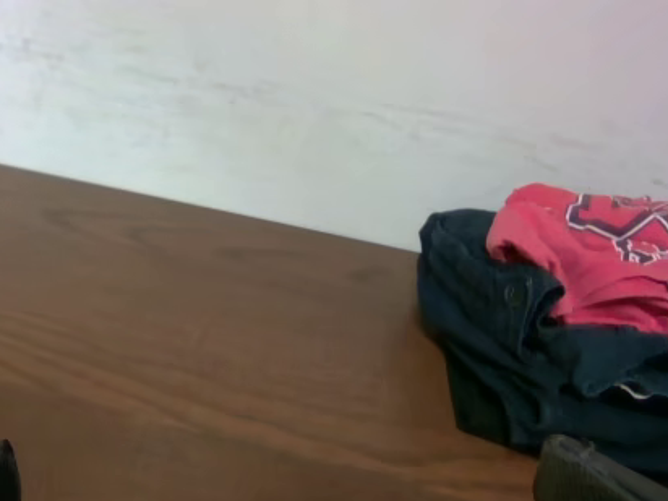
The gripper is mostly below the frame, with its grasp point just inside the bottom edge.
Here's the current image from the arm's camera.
the red cloth near (660, 265) camera distance: 0.35 metres.
the red cloth near (660, 265) lateral position vs fingertips: Right by 0.26 metres.
